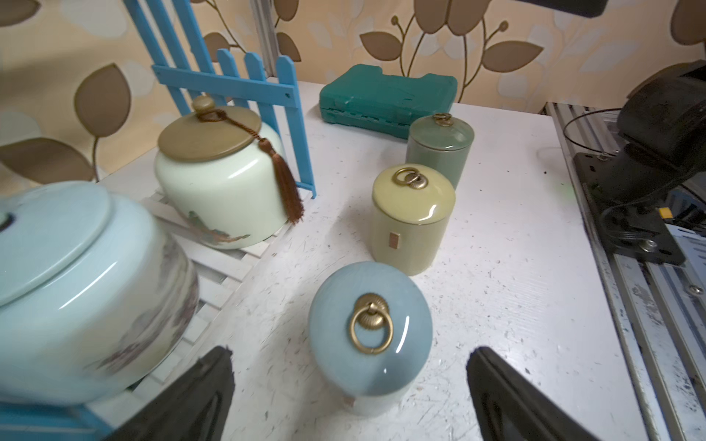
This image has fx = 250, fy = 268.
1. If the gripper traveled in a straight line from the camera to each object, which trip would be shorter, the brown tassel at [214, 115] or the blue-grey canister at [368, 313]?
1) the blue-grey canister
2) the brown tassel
1
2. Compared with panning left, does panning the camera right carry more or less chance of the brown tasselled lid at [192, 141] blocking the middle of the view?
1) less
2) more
1
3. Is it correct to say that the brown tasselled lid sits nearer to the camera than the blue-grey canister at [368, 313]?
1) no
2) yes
1
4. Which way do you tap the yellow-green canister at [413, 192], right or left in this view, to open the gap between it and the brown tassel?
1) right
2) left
1
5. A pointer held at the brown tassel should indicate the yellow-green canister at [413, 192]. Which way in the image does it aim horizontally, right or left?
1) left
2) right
2
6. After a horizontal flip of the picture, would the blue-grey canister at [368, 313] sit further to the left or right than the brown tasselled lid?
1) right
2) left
2
